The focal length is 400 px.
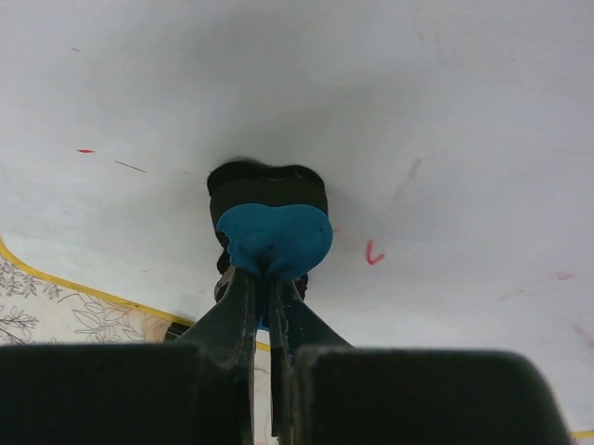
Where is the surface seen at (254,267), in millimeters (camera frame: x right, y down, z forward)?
(-13, 14, 125)

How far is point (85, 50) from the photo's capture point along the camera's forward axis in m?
0.110

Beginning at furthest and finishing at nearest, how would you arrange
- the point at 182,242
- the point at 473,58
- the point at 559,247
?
1. the point at 182,242
2. the point at 559,247
3. the point at 473,58

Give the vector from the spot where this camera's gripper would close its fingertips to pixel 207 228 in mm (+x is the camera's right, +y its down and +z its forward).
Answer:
(-24, -17, 10)

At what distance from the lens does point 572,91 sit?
0.108 metres

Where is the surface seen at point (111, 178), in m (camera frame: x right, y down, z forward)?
(-0.070, -0.017, 0.147)

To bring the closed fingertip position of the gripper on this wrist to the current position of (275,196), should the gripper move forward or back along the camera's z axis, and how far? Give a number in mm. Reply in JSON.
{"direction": "back", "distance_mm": 30}

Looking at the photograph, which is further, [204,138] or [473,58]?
[204,138]

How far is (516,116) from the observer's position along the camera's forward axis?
0.113 meters

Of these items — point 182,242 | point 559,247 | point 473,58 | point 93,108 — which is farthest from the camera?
point 182,242

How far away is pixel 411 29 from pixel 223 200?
67 millimetres

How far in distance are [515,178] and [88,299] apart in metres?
0.220

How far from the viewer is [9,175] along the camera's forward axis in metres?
0.156

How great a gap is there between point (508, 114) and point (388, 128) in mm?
31

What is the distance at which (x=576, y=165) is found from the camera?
0.400 feet

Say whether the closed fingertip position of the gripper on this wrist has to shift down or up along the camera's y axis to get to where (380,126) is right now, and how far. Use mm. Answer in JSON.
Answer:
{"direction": "up", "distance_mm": 47}

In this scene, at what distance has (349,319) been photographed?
19.4cm

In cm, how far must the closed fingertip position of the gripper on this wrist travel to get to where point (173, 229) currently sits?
4.5

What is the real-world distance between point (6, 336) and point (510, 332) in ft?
0.854

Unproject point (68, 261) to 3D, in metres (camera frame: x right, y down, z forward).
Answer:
(-0.118, 0.020, 0.198)

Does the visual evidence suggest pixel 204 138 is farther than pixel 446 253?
No

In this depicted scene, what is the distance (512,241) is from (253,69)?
106 millimetres

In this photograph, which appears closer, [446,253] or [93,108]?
[93,108]

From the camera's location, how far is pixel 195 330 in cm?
8.5

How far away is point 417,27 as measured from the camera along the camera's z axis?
98mm

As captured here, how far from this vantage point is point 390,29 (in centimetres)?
9.9
